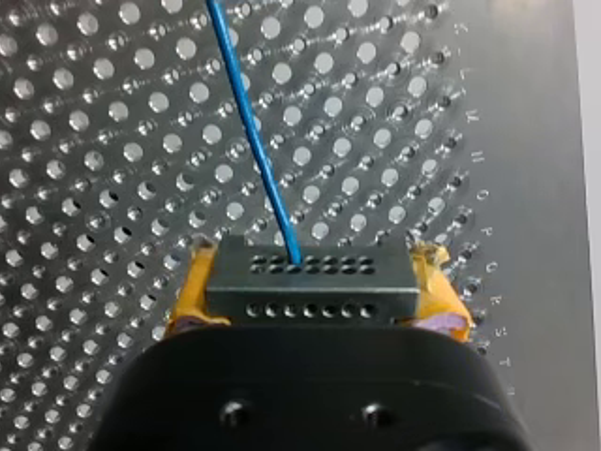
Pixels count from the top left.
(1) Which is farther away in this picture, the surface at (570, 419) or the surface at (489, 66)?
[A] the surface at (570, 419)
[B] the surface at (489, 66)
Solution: A
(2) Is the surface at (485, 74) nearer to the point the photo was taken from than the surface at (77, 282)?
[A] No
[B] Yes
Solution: B
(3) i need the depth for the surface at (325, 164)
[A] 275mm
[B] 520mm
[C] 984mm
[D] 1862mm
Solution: A
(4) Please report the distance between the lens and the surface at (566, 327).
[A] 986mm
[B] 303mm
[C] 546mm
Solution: B
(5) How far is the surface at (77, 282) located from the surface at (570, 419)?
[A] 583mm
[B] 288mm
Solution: B
